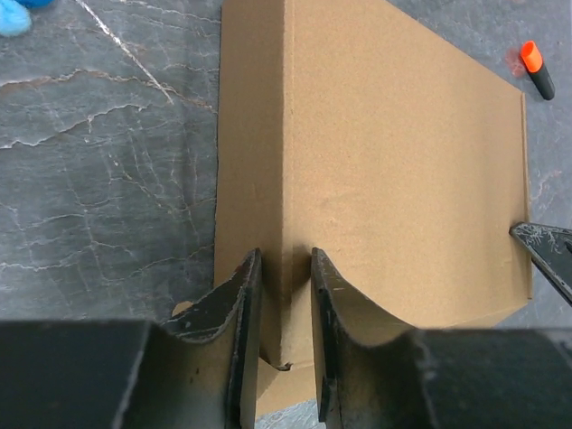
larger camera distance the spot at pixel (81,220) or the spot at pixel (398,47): spot at pixel (398,47)
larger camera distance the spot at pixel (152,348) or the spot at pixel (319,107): spot at pixel (319,107)
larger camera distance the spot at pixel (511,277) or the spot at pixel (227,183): spot at pixel (511,277)
